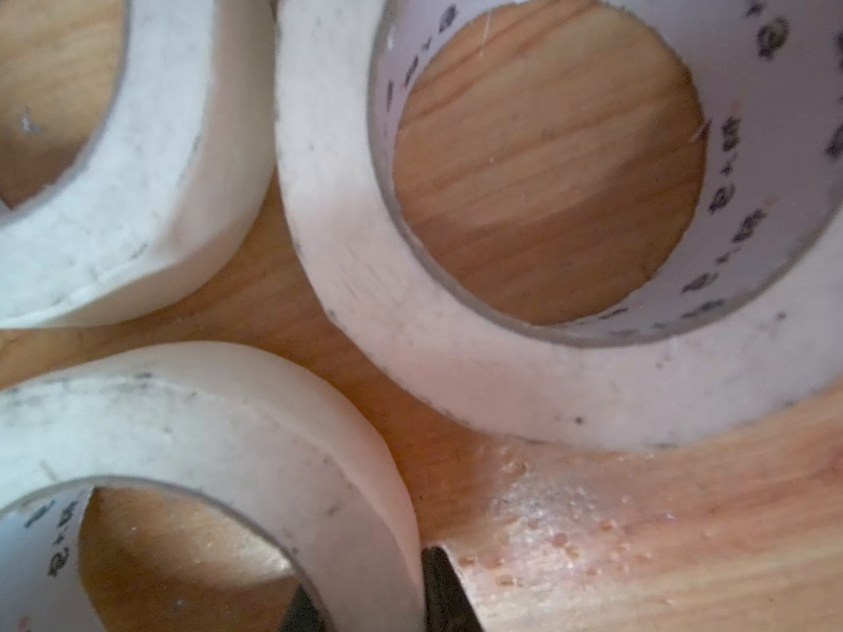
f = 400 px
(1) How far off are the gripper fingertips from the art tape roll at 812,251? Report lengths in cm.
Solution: Around 10.1 cm.
